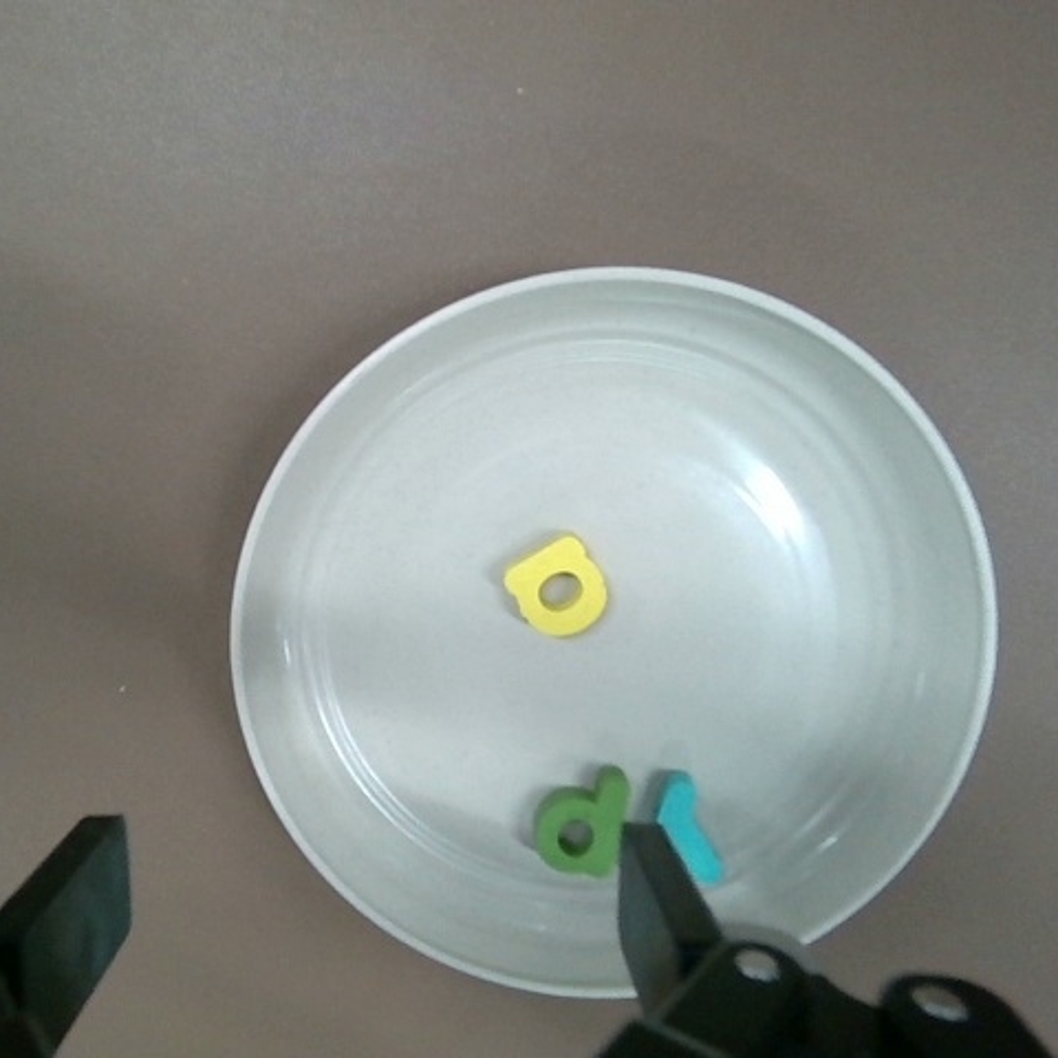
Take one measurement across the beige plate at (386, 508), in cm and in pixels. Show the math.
Real size ≈ 19.8 cm
Edges: (245, 736), (978, 518)
Size in pixels = √((978 − 245)² + (736 − 518)²) = 765 px
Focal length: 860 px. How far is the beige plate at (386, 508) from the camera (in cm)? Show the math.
Depth = focal length × real size / size in pixels = 860 × 19.8 / 765 = 22.3 cm
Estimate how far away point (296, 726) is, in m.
0.242
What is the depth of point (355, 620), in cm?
24.3
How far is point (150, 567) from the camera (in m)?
0.253
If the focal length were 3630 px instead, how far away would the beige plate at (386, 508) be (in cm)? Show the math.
Depth = focal length × real size / size in pixels = 3630 × 19.8 / 765 = 94.0 cm
